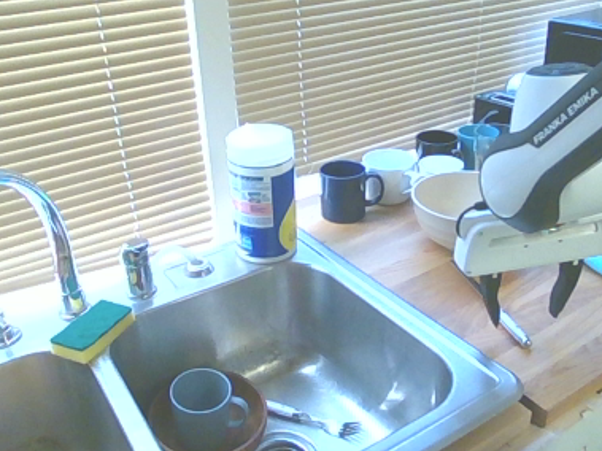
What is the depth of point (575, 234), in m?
0.767
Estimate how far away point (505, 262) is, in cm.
77.0
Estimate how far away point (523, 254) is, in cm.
76.8
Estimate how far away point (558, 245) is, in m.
0.768
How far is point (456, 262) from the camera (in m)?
0.777
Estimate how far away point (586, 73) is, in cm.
65.8
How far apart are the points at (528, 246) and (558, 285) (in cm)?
9.9
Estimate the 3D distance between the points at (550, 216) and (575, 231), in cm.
21.8
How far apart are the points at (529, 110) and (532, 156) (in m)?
0.128
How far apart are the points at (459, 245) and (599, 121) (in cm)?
29.8
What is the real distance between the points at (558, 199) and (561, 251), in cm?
23.7
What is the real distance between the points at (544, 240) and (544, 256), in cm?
2.3
